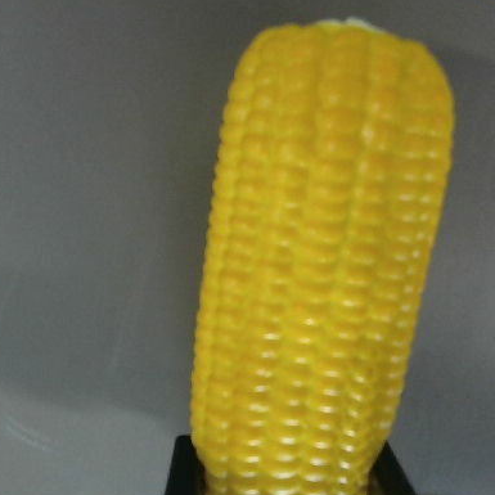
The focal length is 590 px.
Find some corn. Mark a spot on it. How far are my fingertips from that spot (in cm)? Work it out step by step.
Where the fingertips would meet: pixel (277, 470), depth ≈ 16.0 cm
Corn: pixel (324, 269), depth ≈ 11.7 cm
Forward = object depth - fingertip depth = 11.7 - 16.0 = -4.3 cm
Right of the fingertips ≈ 0.6 cm
Down from the fingertips ≈ -5.5 cm
Total distance = sqrt(forward^2 + right^2 + down^2) = sqrt((-4.3)^2 + 0.6^2 + (-5.5)^2) = 7.0 cm
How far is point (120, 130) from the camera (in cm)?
16.3
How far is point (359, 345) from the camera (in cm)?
12.0
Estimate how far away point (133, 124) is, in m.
0.163
